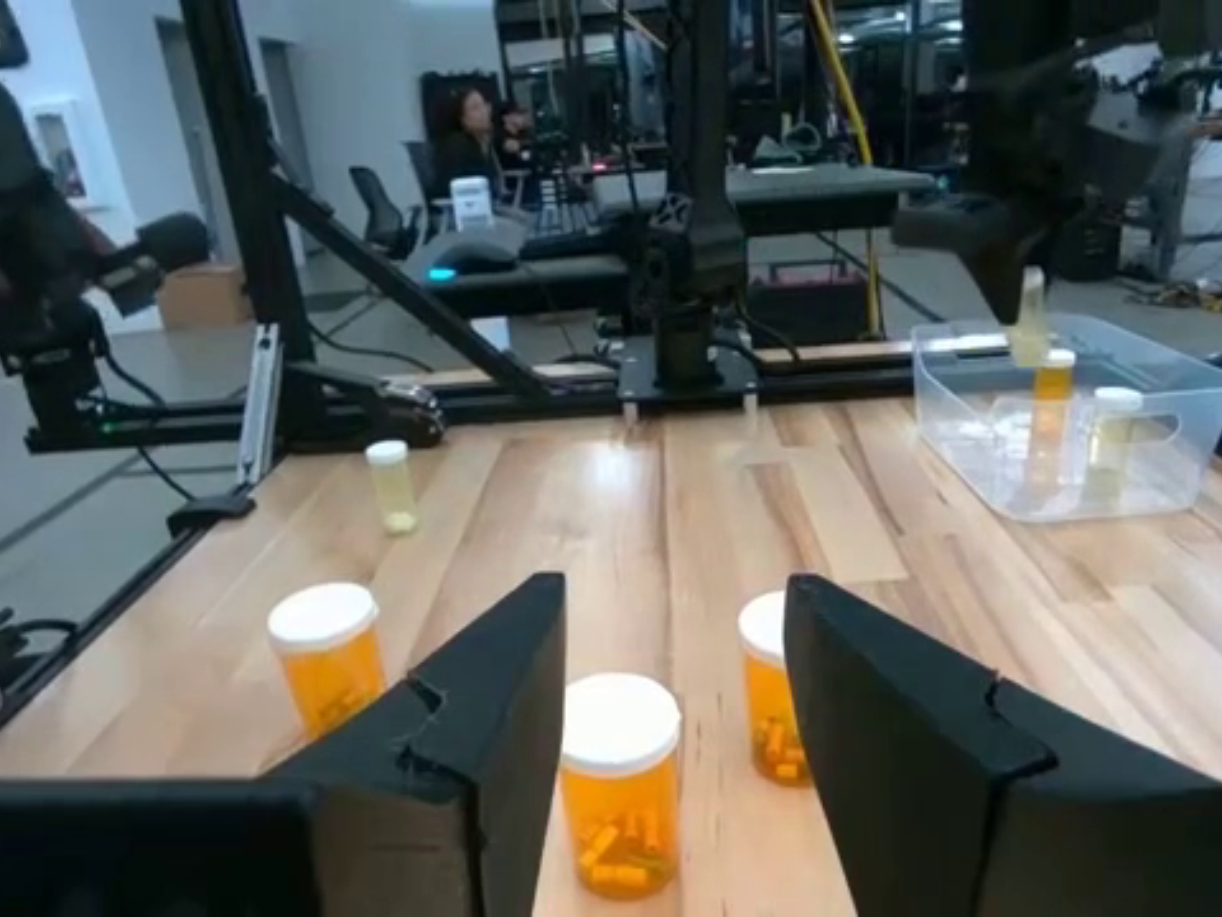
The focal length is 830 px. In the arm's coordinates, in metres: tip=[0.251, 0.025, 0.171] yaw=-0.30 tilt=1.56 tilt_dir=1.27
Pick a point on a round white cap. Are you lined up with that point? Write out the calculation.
Round white cap: at (762, 612)
Going straight down, the gripper lands: below the image
Error right in the image ≈ 0.038 m
Error up in the image ≈ 0.178 m
Image right, in the arm's axes = (cos(yaw), sin(yaw)) = (cos(-0.30), sin(-0.30)) = (0.955, -0.296)
Image up, in the arm's axes = (-sin(yaw), cos(yaw)) = (0.296, 0.955)
Move = error right * image right + error up * image up = 0.038 * (0.955, -0.296) + 0.178 * (0.296, 0.955) = (0.089, 0.159) m
Goal = tip + move = (0.251, 0.025) + (0.089, 0.159) = (0.340, 0.184) m
Distance to move = sqrt(0.089^2 + 0.159^2) = 0.182 m
Lined up (within 0.02 m)? 0.182 >= 0.02, so no
